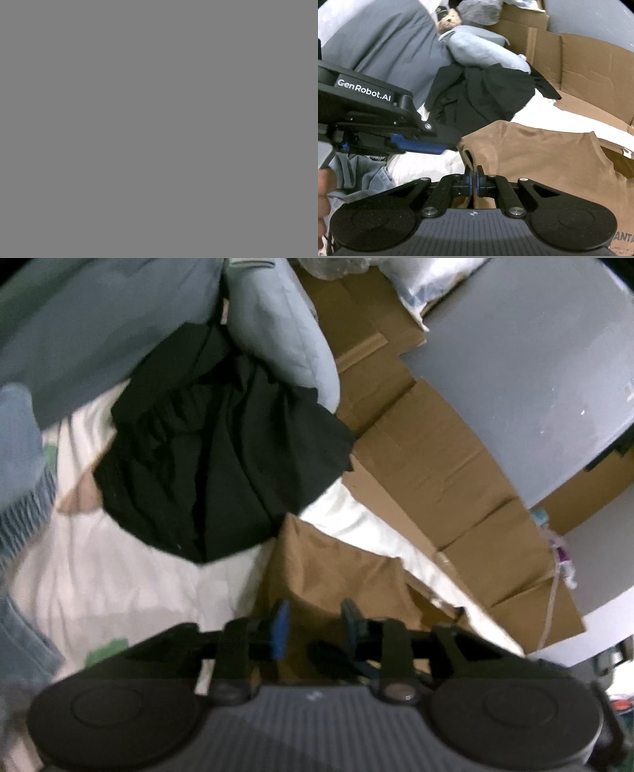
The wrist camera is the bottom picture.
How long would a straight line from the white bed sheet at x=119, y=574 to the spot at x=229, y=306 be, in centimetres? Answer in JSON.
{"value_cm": 29.3}
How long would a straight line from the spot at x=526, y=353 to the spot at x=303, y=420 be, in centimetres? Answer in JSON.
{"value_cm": 46.6}
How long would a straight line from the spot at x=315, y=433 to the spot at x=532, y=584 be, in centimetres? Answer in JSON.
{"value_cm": 57.5}
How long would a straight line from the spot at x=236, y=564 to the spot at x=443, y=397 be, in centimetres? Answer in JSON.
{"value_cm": 48.0}
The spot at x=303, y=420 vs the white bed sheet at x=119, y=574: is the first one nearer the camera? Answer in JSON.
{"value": false}
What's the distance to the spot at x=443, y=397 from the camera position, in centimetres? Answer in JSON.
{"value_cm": 48.0}
